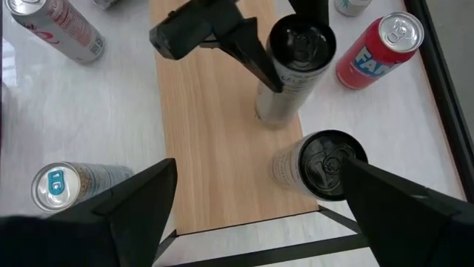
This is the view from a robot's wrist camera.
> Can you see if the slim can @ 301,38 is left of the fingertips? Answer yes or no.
No
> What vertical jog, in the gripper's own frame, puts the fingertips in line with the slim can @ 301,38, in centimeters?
Up 5.9 cm
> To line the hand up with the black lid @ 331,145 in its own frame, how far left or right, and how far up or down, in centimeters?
Right 6.3 cm; down 2.0 cm
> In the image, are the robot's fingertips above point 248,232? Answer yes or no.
Yes
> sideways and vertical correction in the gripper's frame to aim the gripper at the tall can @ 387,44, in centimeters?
Right 17.0 cm; up 5.4 cm
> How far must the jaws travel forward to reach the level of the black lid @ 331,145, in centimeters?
About 7.8 cm
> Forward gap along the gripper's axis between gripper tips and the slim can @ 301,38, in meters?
About 0.119 m
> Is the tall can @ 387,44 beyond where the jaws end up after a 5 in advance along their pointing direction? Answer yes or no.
Yes
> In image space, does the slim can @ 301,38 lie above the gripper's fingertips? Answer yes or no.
Yes
